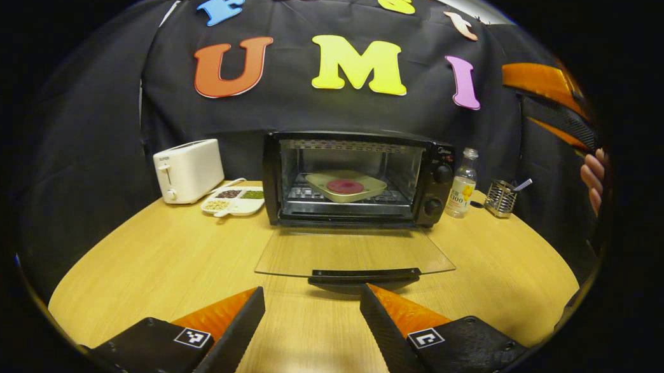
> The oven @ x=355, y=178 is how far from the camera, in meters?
0.441 meters
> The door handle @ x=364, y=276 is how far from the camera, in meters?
0.199 meters
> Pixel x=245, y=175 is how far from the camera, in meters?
0.647 meters
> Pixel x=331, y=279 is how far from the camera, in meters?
0.197 meters
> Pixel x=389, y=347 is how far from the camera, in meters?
0.069 meters
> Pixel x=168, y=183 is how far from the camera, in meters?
0.372 meters
